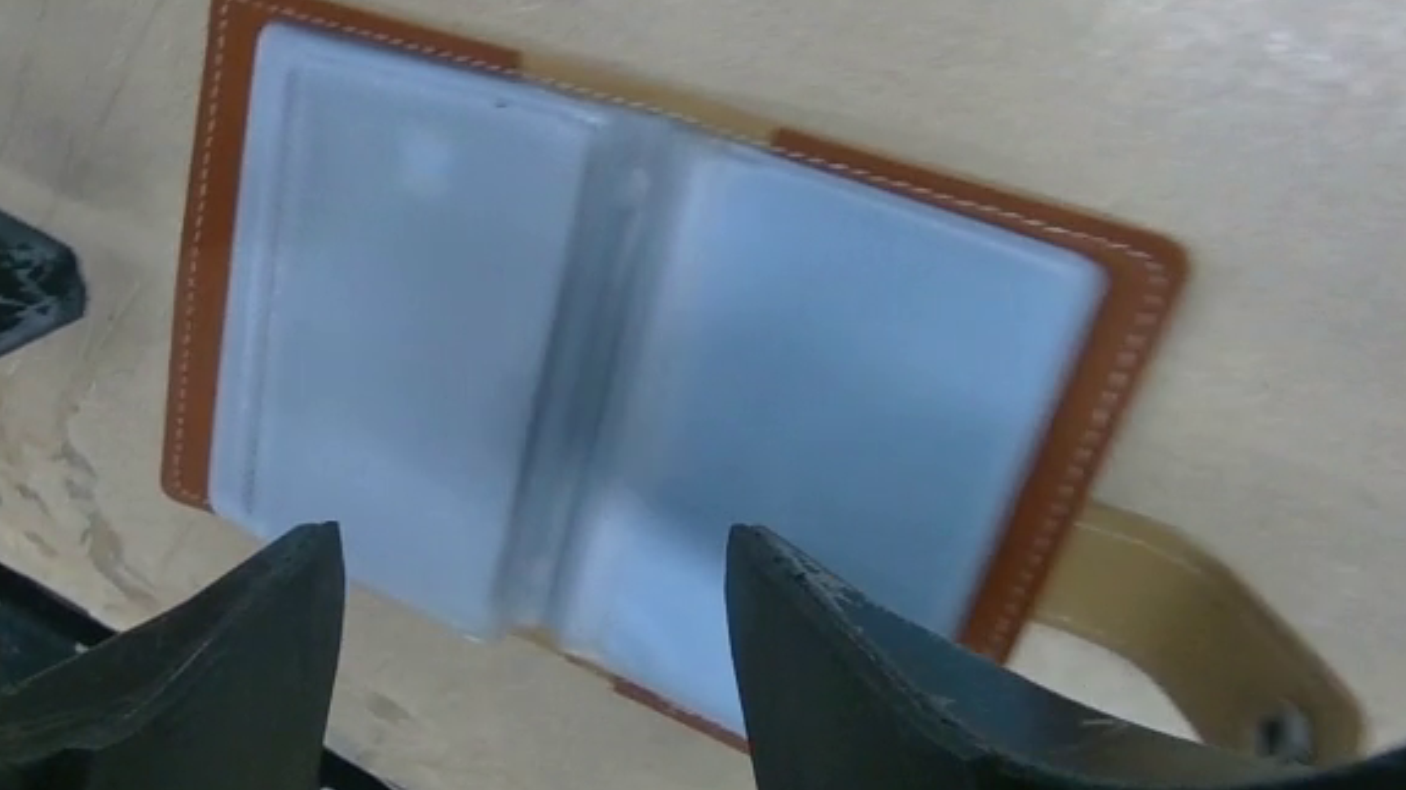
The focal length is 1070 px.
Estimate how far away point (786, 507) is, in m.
0.165
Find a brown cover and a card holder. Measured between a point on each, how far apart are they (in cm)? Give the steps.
Brown cover: at (1140, 260), depth ≈ 14.8 cm
Card holder: at (588, 321), depth ≈ 16.9 cm
Offset across the image ≈ 7.7 cm
Depth offset = 16.9 − 14.8 = 2.1 cm
Distance = √(offset across the image² + depth offset²) = √(7.7² + 2.1²) = 8.0 cm
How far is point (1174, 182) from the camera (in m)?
0.145
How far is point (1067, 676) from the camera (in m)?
0.170
